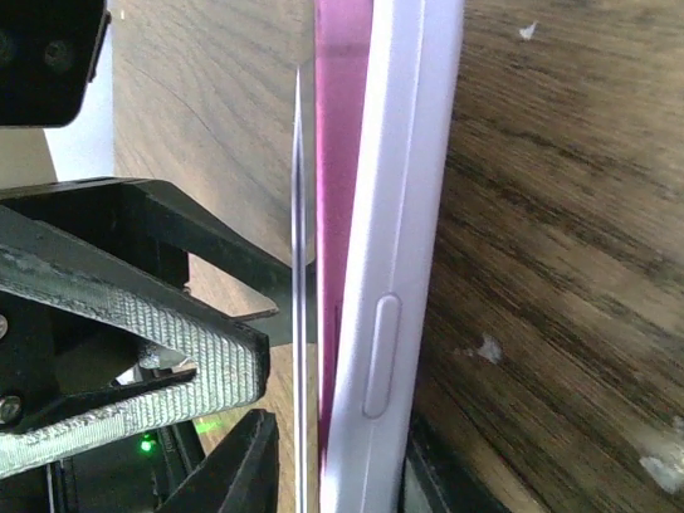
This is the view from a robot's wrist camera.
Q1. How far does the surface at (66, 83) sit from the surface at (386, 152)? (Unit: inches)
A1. 4.6 inches

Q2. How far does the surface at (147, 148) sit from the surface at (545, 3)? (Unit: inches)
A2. 12.3 inches

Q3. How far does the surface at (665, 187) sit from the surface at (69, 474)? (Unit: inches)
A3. 14.7 inches

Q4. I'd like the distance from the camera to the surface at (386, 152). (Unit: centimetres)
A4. 6.0 centimetres

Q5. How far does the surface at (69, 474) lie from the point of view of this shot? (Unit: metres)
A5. 0.320 metres

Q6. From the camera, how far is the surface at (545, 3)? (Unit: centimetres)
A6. 7.9 centimetres

